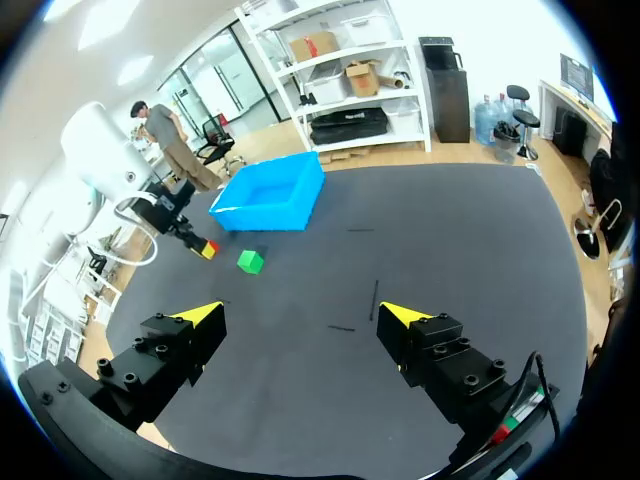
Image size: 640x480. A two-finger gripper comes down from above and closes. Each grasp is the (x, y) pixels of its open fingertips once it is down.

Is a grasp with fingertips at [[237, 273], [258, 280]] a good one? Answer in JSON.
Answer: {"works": false, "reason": "slips"}

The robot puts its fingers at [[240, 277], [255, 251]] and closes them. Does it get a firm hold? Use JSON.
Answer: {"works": true}

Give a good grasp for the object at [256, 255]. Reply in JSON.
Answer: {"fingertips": [[244, 281], [261, 249]]}

